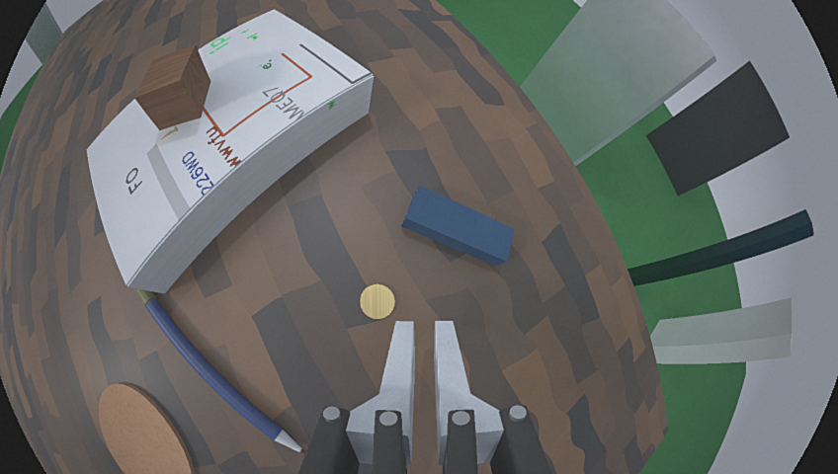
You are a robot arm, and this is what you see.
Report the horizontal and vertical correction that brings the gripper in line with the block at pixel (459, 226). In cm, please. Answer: right by 1.8 cm, up by 3.4 cm
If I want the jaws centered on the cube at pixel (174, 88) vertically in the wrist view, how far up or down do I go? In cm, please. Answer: up by 11.6 cm
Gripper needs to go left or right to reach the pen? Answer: left
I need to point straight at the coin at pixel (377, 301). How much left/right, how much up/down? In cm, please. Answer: left by 2.4 cm, up by 0.1 cm
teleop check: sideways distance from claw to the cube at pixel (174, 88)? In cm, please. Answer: left by 11.7 cm
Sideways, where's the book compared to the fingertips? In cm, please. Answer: left by 9.6 cm
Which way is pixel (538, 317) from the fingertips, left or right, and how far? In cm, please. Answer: right by 7.2 cm
